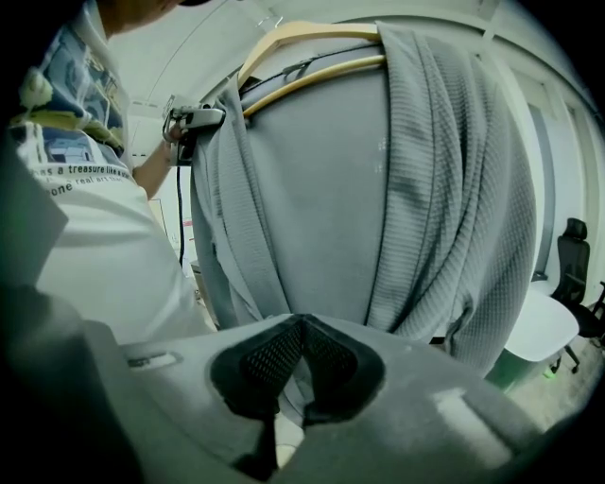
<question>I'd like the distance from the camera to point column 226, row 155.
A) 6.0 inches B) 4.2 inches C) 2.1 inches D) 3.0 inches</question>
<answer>A)</answer>
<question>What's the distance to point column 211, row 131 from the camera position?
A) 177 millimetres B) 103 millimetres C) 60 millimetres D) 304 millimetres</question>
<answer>A)</answer>
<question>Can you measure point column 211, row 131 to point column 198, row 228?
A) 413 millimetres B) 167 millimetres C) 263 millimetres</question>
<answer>B)</answer>
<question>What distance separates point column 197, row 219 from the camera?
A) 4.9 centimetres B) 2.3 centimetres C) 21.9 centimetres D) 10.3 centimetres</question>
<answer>C)</answer>
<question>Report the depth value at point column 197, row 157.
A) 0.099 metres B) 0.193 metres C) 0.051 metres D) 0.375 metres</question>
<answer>B)</answer>
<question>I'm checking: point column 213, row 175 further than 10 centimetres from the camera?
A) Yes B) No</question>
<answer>A)</answer>
